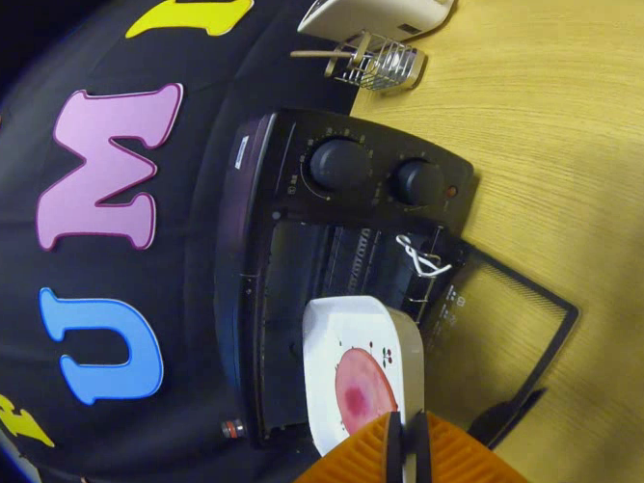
- What's the z-distance of the black toaster oven at (x=288, y=218) from the camera?
- 19.1 centimeters
- Who's closer to the camera, point (x=307, y=117) or point (x=483, y=349)?
- point (x=307, y=117)
- dist point (x=343, y=205) to the black toaster oven at (x=288, y=218)?
- 3.7 centimeters
